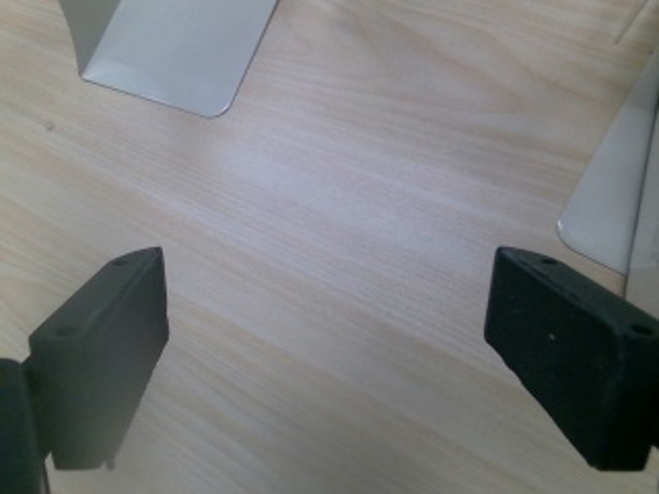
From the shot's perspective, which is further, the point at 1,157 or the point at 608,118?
the point at 1,157

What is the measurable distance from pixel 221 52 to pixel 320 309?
5.18 inches

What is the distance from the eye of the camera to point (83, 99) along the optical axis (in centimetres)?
21.6

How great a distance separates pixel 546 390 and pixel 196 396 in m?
0.139

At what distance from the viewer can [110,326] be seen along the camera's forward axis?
6.9cm

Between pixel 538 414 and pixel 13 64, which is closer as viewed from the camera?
pixel 538 414

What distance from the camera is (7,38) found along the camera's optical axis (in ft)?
0.757

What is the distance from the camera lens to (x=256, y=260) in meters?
0.188

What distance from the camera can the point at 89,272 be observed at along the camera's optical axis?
0.644 ft

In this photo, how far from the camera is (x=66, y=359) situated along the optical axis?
0.199 ft

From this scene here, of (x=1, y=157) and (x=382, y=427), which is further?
(x=1, y=157)

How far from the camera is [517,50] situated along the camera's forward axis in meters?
0.194

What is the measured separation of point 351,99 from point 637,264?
0.125m

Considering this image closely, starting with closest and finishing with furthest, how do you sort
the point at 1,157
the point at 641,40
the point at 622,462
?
the point at 622,462 → the point at 641,40 → the point at 1,157

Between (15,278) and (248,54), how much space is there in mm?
155

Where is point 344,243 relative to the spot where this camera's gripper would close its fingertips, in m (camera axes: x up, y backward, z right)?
(0.008, -0.073, 0.008)

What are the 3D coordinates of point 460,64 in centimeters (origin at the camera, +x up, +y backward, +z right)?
(7.8, -19.6, 5.5)

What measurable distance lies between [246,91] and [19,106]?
0.412 ft

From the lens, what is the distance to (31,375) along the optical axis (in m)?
0.061

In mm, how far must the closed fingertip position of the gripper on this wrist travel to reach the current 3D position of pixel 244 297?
82

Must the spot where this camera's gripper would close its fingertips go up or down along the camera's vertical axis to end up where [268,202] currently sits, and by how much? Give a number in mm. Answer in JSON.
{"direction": "up", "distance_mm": 26}

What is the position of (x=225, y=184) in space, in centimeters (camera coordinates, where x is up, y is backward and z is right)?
(2.8, -19.7, -4.7)

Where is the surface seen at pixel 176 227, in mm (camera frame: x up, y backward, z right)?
(9, -196, -69)

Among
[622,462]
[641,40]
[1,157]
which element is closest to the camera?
[622,462]

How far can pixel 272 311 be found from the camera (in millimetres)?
183

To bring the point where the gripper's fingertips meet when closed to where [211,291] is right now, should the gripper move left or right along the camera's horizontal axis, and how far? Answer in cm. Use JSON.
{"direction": "left", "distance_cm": 4.9}

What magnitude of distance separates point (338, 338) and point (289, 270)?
3.4cm
